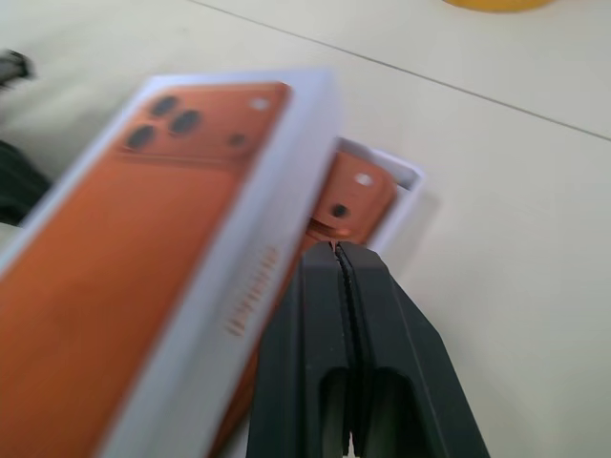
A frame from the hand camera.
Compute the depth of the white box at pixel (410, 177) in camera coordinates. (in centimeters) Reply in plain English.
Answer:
The z-distance from the camera to the white box at pixel (410, 177) is 17.6 cm.
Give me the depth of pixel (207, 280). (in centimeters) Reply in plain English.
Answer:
Seen from the camera, pixel (207, 280) lies at a depth of 10.4 cm.
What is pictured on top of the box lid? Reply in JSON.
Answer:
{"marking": "picture of the back of an orange phone with cameras"}
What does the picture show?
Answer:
A dark gripper is at an open white phone box with an orange phone inside, on a pale surface.
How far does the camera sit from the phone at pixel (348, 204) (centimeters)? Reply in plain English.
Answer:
The distance from the camera to the phone at pixel (348, 204) is 15.3 cm.
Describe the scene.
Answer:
A dark gripper reaches toward a white box bottom holding an orange phone. The box's lid, printed with an orange phone, rests over it at an angle in the left part of the view. They sit on a pale surface with a thin dark line across it, with a yellow object at the top edge and dark objects at the left edge.
